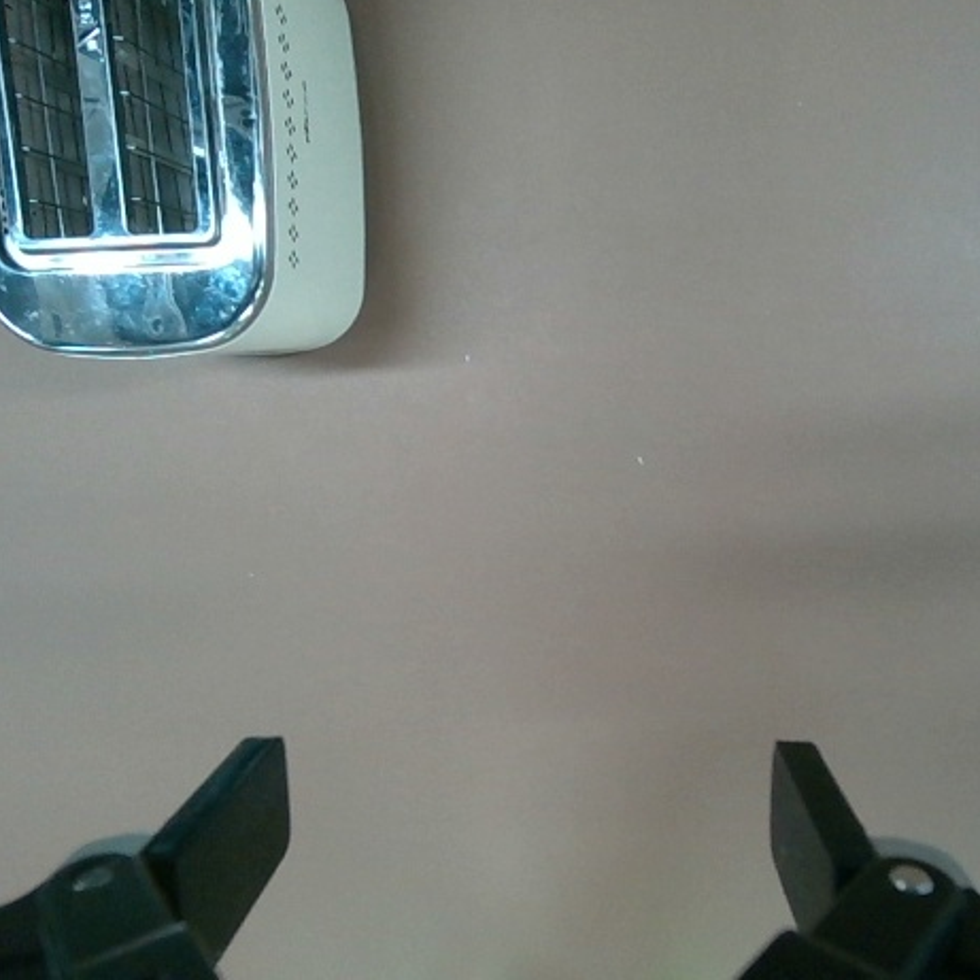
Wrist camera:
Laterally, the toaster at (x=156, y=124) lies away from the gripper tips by 20.5cm left.
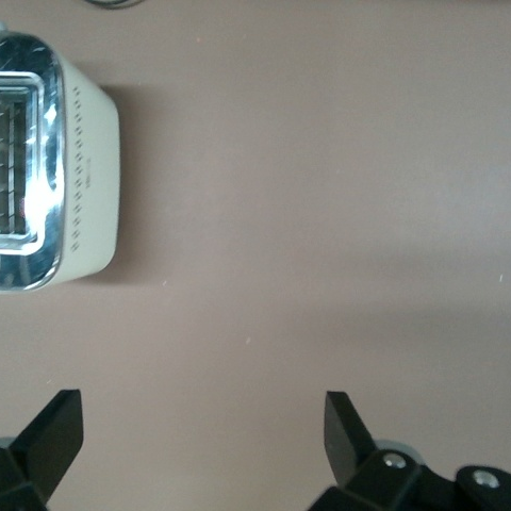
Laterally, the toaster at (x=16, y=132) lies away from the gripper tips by 20.8cm left.
